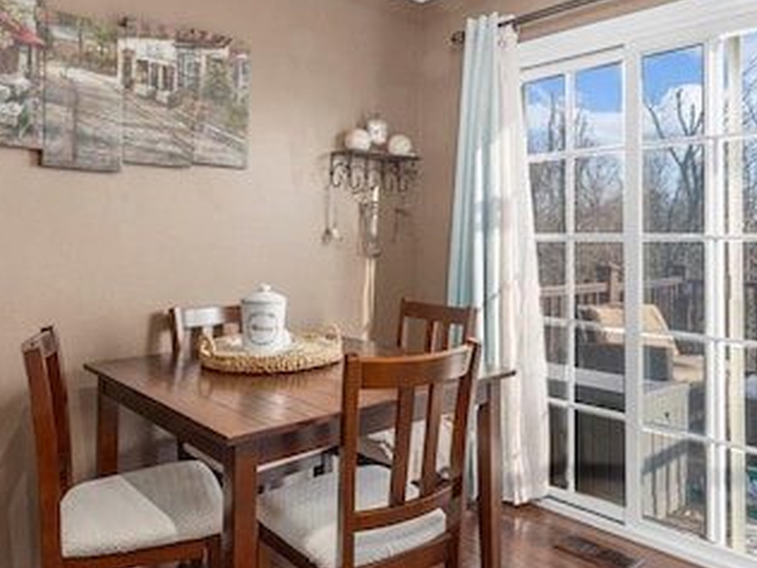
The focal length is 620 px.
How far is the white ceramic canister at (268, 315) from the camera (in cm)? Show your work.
Edges: (265, 284), (265, 354)
True size ≈ 23.7 cm
Apparent size = 354 - 284 = 70 px
Distance = focal length · true size / apparent size = 620 · 23.7 / 70 = 209.9 cm
